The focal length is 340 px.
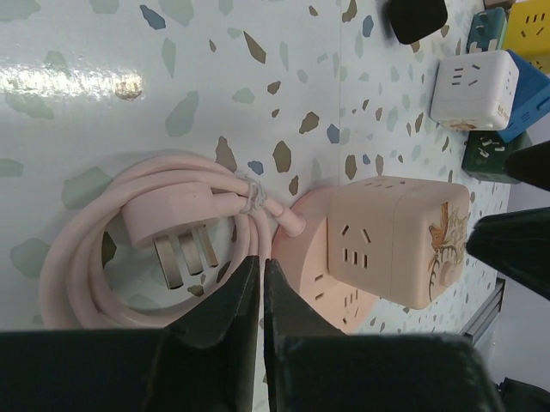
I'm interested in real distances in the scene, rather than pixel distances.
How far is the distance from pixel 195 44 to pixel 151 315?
0.128 m

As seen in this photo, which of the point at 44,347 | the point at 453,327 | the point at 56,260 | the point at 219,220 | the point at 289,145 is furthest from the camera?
the point at 453,327

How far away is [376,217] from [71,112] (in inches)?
5.42

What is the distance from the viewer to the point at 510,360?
0.706 m

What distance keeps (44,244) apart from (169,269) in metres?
0.046

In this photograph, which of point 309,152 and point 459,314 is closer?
point 309,152

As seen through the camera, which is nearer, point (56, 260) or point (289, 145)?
point (56, 260)

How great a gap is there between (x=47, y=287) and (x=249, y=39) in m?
0.142

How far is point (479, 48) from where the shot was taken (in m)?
0.351

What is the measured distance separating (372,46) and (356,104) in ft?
0.146

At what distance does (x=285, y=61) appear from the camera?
18.9cm

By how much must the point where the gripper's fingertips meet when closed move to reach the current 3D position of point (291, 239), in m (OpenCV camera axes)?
(0.015, -0.006, 0.049)

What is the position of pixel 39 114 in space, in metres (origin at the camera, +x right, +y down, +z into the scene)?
(-0.084, -0.033, 0.116)

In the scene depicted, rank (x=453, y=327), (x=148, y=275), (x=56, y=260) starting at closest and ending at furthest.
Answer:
(x=56, y=260), (x=148, y=275), (x=453, y=327)

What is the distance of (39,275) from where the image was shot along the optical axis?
125 millimetres

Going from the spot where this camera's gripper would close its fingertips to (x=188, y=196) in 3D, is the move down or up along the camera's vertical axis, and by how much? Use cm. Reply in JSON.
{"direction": "up", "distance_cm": 2.9}

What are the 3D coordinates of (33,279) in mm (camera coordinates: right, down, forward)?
(-92, 26, 124)

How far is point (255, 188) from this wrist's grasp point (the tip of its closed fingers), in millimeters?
41

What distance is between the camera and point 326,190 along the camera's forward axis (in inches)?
8.40

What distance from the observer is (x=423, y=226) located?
0.488ft

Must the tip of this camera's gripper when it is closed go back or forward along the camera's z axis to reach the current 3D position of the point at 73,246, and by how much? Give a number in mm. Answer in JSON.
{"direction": "back", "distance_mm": 29}

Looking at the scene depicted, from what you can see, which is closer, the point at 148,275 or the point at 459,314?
the point at 148,275

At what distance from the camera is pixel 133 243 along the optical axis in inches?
4.91

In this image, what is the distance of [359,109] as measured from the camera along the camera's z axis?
0.245 m

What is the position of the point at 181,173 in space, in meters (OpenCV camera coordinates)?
(-0.041, -0.015, 0.140)

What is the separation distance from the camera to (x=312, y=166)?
0.722 ft

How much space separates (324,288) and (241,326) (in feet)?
0.441
